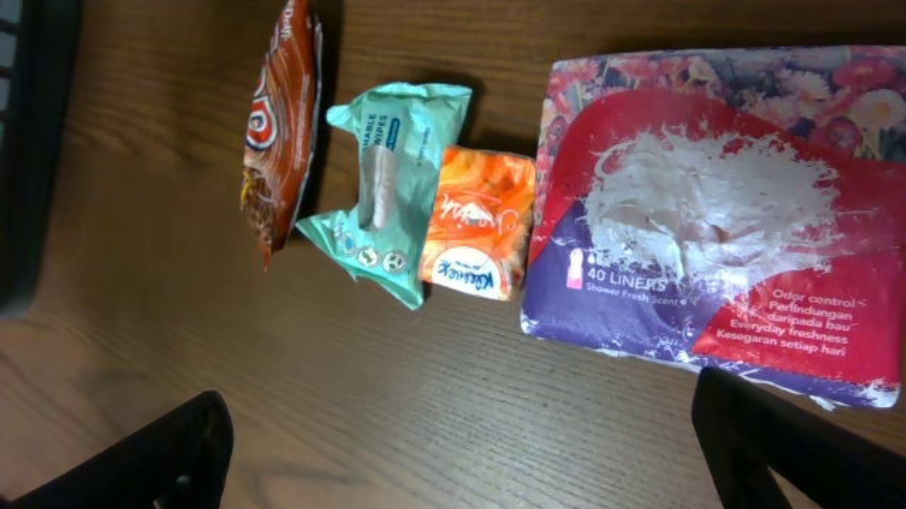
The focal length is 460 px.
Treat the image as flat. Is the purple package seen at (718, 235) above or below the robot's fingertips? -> Above
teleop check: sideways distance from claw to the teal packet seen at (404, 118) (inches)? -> Left 1.0 inches
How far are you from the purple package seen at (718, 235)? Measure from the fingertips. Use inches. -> Around 4.9 inches
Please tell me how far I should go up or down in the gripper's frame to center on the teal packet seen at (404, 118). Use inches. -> Up 1.4 inches
